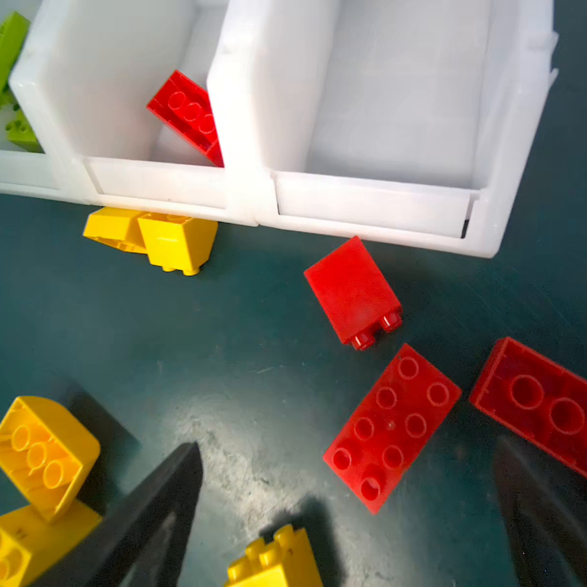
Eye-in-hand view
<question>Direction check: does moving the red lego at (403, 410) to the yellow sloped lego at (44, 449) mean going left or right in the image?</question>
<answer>Left.</answer>
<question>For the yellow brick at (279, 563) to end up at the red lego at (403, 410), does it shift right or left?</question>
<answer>Right.</answer>
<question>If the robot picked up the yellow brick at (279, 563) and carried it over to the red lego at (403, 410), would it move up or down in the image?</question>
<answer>Up.</answer>
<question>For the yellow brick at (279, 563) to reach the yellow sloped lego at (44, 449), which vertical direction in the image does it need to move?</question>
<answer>Up.</answer>
